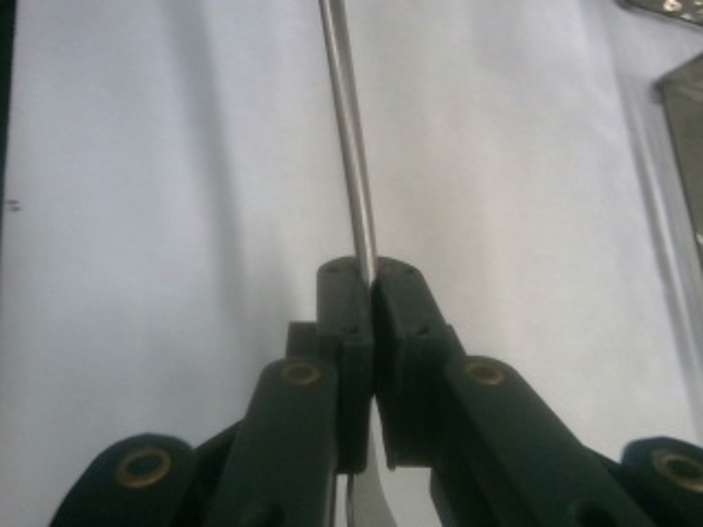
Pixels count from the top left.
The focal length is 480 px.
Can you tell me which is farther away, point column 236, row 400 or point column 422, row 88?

point column 422, row 88

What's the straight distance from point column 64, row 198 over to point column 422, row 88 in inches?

4.7

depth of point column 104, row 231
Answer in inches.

4.5

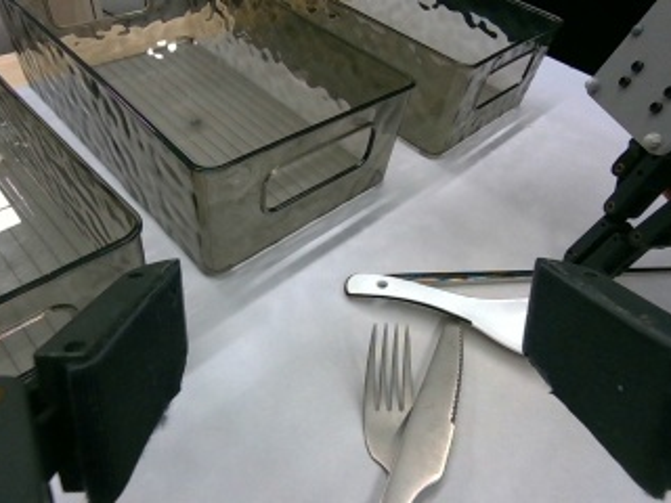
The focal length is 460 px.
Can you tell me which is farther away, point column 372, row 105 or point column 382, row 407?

point column 372, row 105

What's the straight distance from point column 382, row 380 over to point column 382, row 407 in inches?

0.5

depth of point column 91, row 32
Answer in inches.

14.2

